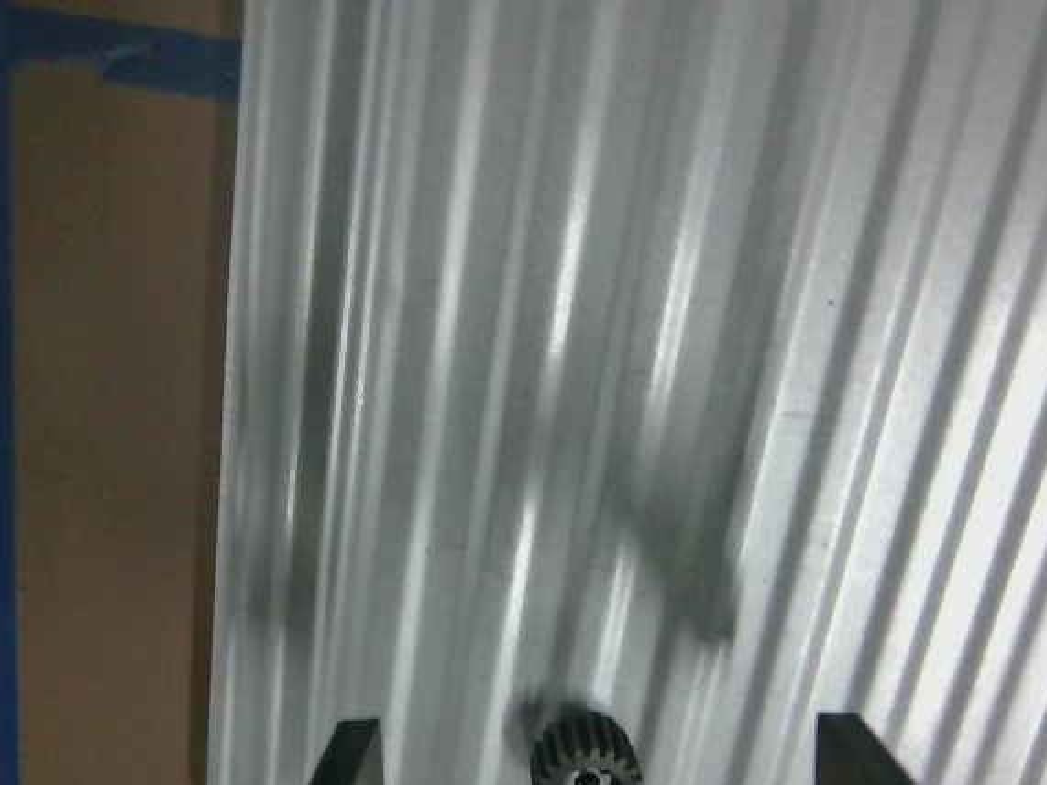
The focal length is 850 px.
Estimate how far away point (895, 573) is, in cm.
16.5
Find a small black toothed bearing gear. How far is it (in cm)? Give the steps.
Location: (587, 774)
Edges: (531, 781), (639, 768)
Apparent span = √((639 − 531)² + (781 − 768)²) = 109 px
Real span ≈ 2.1 cm
Depth = focal length × real span / apparent span = 850 × 2.1 / 109 = 16.4 cm
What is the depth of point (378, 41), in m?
0.140
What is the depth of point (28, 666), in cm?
17.5
